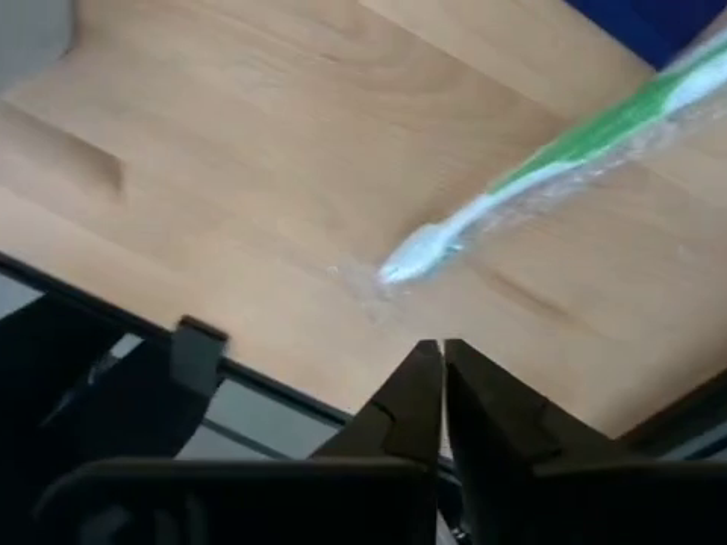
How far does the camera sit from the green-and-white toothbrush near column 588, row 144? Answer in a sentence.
Measured from the camera, the green-and-white toothbrush near column 588, row 144 is 5.8 in away.
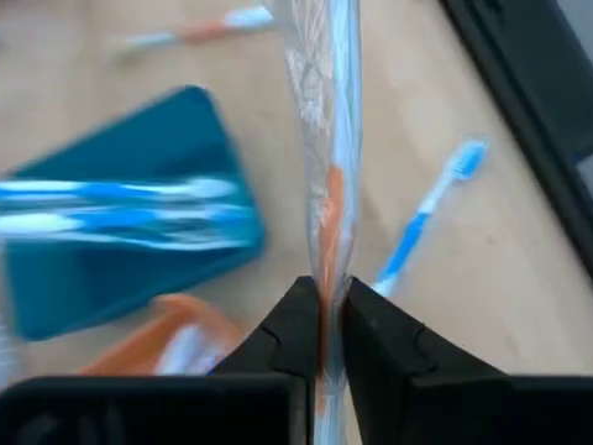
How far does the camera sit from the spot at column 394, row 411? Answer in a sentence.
Measured from the camera, the spot at column 394, row 411 is 2.5 in away.
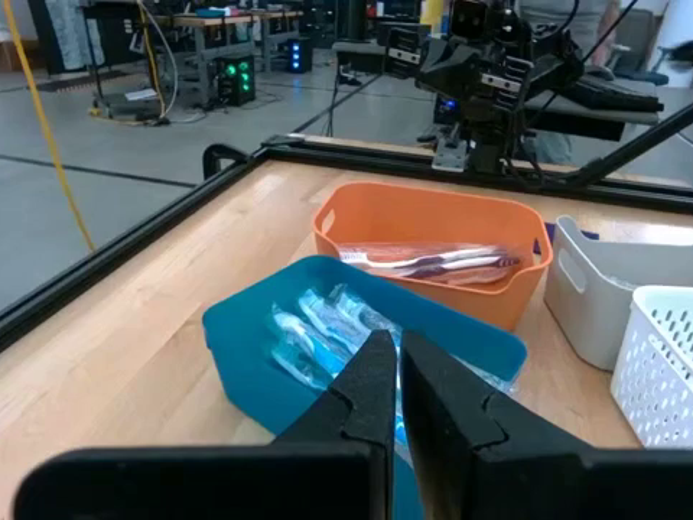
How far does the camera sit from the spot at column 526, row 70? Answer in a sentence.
Measured from the camera, the spot at column 526, row 70 is 20.4 in away.
